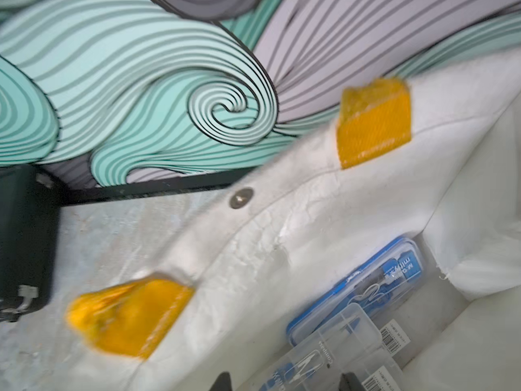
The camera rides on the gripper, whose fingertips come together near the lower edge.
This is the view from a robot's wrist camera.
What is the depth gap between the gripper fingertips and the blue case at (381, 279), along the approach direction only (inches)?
6.2
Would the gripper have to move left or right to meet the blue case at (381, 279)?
right
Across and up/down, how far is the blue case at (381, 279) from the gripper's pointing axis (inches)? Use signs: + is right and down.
3.9, 2.7
